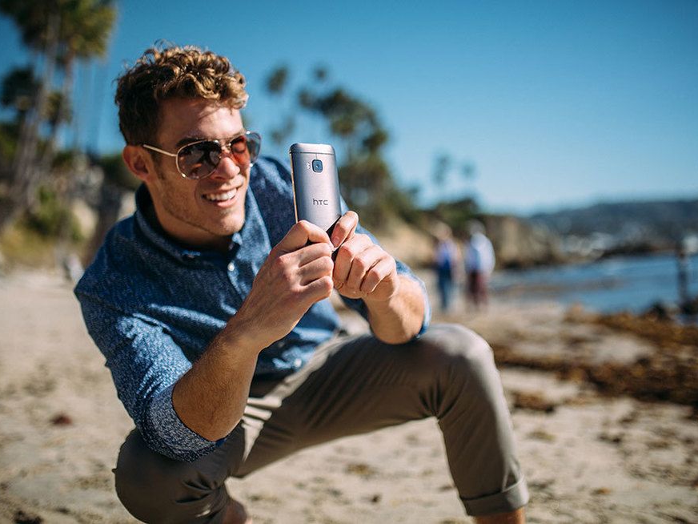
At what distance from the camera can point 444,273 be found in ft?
38.5

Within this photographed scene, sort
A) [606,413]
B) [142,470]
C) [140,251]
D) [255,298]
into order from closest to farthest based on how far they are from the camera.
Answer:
[255,298] < [142,470] < [140,251] < [606,413]

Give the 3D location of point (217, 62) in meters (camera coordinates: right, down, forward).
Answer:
(-0.49, -0.74, 1.82)

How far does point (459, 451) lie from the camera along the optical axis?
5.63 feet

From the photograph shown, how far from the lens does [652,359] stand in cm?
546

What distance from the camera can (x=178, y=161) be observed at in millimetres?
1761

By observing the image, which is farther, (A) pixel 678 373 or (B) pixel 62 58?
(B) pixel 62 58

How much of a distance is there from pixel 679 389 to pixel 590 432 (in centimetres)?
136

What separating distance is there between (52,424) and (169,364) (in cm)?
254

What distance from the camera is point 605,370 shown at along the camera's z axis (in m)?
4.95

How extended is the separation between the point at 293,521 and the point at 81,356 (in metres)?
4.56

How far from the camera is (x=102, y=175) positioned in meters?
35.6

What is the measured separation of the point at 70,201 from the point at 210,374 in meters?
27.8

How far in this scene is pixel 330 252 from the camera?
4.09ft

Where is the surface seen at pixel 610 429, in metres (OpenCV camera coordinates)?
(1.74, 1.12, 3.34)

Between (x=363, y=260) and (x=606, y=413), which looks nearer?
(x=363, y=260)

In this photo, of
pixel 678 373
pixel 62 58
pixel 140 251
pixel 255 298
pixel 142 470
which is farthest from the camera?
pixel 62 58

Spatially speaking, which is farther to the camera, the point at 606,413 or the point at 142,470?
the point at 606,413

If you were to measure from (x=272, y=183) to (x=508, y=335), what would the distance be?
262 inches

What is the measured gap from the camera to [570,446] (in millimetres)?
3050

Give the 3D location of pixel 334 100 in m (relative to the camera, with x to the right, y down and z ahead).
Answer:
(-1.64, -17.68, 54.10)

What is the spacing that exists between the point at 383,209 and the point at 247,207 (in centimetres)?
5314

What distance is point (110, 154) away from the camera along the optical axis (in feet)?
119
